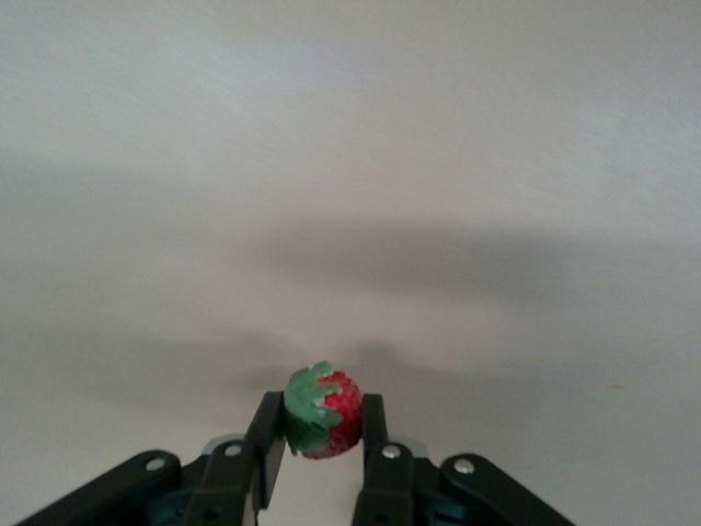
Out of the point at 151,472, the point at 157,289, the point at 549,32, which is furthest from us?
the point at 157,289

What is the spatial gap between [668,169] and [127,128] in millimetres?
242

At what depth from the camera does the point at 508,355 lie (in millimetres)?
208

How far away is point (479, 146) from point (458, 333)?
3.46 inches

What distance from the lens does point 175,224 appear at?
0.20m

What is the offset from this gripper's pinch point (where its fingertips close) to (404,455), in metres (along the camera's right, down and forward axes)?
(0.025, -0.008, -0.048)

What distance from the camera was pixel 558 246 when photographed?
0.20 metres

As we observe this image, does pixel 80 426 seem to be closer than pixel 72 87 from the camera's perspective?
No

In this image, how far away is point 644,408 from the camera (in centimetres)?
21.4

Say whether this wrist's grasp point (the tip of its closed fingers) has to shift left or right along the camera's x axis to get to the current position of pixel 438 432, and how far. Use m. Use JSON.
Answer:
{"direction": "right", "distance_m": 0.055}

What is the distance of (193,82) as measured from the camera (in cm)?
18.2

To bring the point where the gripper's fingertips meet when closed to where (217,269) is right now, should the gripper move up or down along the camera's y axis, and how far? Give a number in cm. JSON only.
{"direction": "up", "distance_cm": 5.8}

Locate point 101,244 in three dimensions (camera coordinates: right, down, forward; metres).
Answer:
(-0.118, -0.009, 0.198)

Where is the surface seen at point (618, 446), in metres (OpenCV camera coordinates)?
(0.138, 0.095, 0.219)

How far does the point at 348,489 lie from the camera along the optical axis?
0.23 m

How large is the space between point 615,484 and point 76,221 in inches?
11.94

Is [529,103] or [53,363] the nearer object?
[529,103]

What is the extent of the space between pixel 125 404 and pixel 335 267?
0.429 feet

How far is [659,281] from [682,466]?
10.5 centimetres

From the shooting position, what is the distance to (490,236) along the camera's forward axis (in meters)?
0.20

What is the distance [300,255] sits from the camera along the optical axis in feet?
0.65

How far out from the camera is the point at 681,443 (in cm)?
21.8

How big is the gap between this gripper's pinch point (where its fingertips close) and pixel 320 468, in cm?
7.7

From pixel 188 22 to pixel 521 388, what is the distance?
227 mm

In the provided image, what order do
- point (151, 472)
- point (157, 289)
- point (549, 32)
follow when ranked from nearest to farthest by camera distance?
point (151, 472) → point (549, 32) → point (157, 289)

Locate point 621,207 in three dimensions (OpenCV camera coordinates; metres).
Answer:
(0.122, -0.026, 0.192)

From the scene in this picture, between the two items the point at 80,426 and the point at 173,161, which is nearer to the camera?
the point at 173,161
